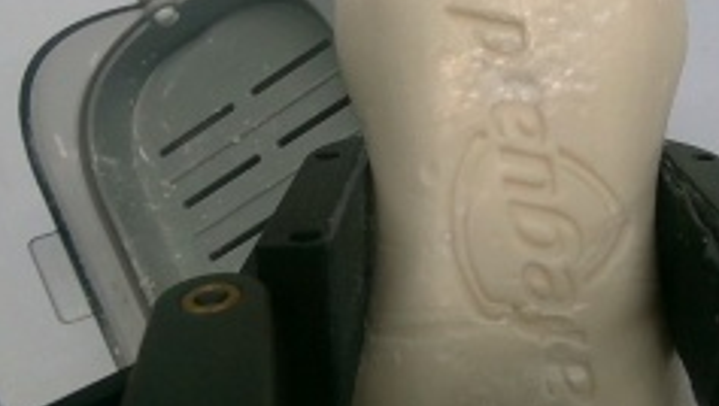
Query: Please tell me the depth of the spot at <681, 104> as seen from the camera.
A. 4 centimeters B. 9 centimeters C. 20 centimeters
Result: C
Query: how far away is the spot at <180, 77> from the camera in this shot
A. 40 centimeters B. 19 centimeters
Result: B
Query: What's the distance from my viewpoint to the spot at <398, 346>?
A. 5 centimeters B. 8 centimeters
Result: B
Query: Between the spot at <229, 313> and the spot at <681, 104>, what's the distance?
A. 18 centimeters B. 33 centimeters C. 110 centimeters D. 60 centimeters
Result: A
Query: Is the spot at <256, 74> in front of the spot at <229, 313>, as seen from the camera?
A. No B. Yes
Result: A
